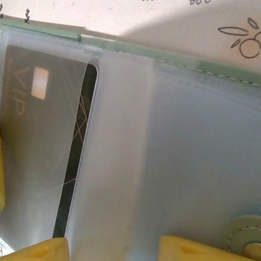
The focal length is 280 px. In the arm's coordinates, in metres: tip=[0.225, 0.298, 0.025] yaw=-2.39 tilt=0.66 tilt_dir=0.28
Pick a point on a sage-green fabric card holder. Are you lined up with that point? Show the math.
Sage-green fabric card holder: pixel (225, 135)
Going straight down, the gripper lands at: (131, 236)
Offset right in the image ≈ 0.031 m
Offset up in the image ≈ 0.039 m
Image right, in the arm's axes = (cos(yaw), sin(yaw)) = (cos(-2.39), sin(-2.39)) = (-0.731, -0.683)
Image up, in the arm's axes = (-sin(yaw), cos(yaw)) = (0.683, -0.731)
Move = offset right × image right + offset up × image up = 0.031 × (-0.731, -0.683) + 0.039 × (0.683, -0.731) = (0.004, -0.050) m
Target = tip + move = (0.225, 0.298) + (0.004, -0.050) = (0.229, 0.248) m
Length of the move = √(0.004² + (-0.050)²) = 0.050 m
Lined up (within 0.02 m)? 0.050 ≥ 0.02, so no
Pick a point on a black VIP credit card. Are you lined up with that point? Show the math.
Black VIP credit card: pixel (40, 135)
Going straight down, the gripper lands at: (131, 236)
Offset right in the image ≈ -0.045 m
Offset up in the image ≈ 0.034 m
Image right, in the arm's axes = (cos(yaw), sin(yaw)) = (cos(-2.39), sin(-2.39)) = (-0.731, -0.683)
Image up, in the arm's axes = (-sin(yaw), cos(yaw)) = (0.683, -0.731)
Move = offset right × image right + offset up × image up = -0.045 × (-0.731, -0.683) + 0.034 × (0.683, -0.731) = (0.056, 0.006) m
Target = tip + move = (0.225, 0.298) + (0.056, 0.006) = (0.281, 0.304) m
Length of the move = √(0.056² + 0.006²) = 0.056 m
Lined up (within 0.02 m)? 0.056 ≥ 0.02, so no
